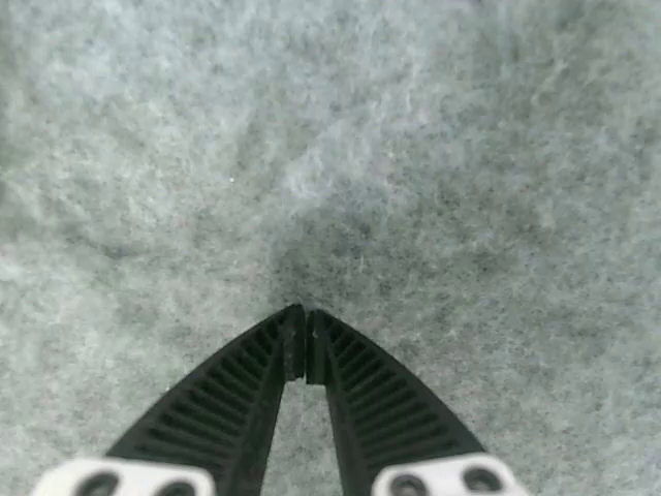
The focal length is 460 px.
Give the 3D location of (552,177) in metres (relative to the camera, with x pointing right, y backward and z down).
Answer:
(0.053, -0.117, -0.018)

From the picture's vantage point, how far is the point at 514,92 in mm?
111

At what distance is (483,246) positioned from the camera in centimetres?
12.0

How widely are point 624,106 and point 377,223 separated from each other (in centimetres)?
6.6

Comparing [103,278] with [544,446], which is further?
[544,446]

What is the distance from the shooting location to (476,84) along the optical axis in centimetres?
11.0

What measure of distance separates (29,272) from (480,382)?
12.0cm

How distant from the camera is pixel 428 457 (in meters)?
0.08

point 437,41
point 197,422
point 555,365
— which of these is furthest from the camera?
point 555,365

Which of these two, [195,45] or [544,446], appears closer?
[195,45]

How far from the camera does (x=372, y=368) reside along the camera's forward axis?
0.10 meters

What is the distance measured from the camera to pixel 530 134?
4.48 inches

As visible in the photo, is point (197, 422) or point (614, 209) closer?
point (197, 422)

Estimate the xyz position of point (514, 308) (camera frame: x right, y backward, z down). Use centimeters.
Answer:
(4.6, -12.5, 1.6)

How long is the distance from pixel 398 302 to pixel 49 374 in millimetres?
92

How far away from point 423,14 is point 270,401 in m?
0.09

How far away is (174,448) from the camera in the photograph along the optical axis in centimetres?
7.8

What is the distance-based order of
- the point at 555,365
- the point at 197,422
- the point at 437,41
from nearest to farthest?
the point at 197,422, the point at 437,41, the point at 555,365

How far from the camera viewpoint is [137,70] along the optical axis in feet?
0.34

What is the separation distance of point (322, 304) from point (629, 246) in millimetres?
82

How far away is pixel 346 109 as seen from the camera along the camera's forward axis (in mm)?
109

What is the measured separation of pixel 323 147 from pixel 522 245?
0.186ft

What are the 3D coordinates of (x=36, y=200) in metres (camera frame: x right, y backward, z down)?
(-0.072, -0.110, -0.011)
